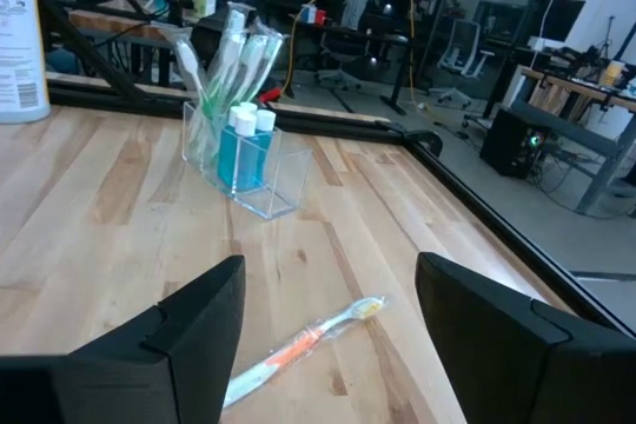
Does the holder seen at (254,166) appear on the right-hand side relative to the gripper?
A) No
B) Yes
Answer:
A
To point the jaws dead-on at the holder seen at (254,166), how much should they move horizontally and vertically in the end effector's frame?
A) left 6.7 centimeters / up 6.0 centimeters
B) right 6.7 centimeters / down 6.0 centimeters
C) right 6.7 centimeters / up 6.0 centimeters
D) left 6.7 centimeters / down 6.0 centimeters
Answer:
D
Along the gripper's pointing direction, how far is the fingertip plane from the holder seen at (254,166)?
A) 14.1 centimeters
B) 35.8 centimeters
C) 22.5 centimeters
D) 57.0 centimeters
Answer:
B
